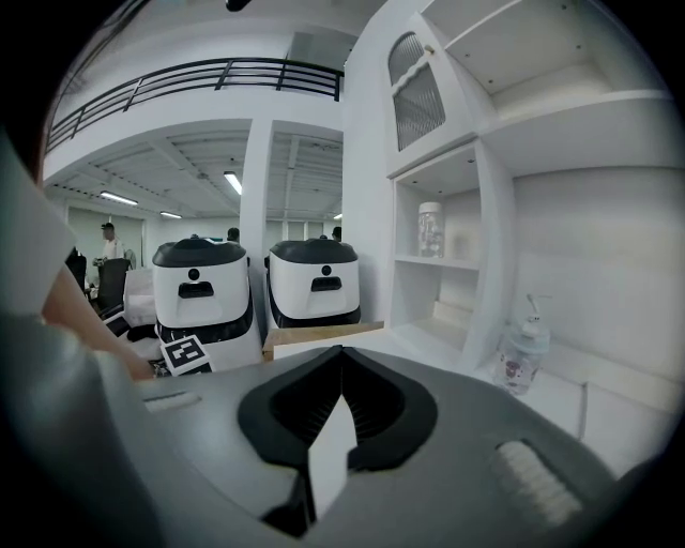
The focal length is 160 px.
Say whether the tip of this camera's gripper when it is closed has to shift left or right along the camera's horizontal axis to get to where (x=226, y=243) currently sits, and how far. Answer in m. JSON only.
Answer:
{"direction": "left", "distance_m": 0.588}

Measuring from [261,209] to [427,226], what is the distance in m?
1.359

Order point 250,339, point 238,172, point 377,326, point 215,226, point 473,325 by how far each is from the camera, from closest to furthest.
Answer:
point 473,325 < point 377,326 < point 250,339 < point 238,172 < point 215,226

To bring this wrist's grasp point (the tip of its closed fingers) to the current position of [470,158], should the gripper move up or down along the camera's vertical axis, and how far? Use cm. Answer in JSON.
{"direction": "up", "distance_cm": 29.4}

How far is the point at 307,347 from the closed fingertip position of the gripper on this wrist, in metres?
0.361

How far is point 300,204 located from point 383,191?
3998 mm

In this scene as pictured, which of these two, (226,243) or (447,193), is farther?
(226,243)

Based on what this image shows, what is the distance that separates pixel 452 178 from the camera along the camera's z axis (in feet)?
1.186

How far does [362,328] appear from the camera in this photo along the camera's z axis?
68.5cm

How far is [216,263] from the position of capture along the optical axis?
63.6cm

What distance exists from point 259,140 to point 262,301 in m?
1.503

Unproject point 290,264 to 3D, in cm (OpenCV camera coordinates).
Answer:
(-25.7, -2.5, 76.6)

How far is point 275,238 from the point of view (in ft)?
15.085

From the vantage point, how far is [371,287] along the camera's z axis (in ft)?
3.525

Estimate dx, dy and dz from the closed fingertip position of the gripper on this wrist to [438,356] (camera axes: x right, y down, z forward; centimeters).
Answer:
(25.3, 17.2, 24.6)

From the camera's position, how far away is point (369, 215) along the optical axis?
1054 millimetres

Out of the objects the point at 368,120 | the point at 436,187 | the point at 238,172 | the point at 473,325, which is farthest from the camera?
the point at 238,172

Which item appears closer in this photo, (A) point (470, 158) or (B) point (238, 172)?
(A) point (470, 158)

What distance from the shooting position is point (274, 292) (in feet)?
2.727

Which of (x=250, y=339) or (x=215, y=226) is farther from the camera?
(x=215, y=226)

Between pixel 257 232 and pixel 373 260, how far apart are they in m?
1.009

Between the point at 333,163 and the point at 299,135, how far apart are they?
1.050 meters

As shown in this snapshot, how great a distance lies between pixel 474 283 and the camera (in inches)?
17.29

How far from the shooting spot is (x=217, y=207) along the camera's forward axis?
3.963m

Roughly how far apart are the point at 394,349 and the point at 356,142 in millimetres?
1494

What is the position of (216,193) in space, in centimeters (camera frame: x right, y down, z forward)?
(-305.2, -185.6, 309.5)

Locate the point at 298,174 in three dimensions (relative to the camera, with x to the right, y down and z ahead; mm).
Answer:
(-866, -1826, 2782)
